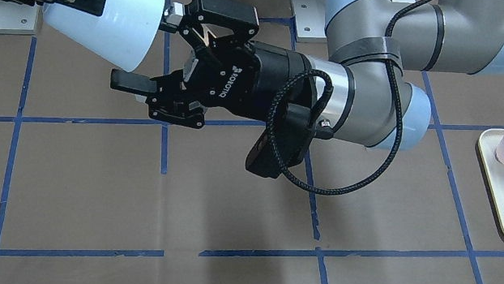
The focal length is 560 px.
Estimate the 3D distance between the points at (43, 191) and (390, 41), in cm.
57.2
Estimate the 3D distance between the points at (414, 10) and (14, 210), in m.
0.631
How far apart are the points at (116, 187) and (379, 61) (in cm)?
47.8
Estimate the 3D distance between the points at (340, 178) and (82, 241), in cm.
42.9
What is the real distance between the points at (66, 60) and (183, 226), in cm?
39.4
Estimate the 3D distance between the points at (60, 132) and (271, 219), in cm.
38.0
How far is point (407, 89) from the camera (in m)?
0.587
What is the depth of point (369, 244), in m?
0.875
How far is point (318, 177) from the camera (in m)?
0.932
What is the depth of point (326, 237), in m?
0.876
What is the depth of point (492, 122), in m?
1.000
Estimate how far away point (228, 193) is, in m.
0.908
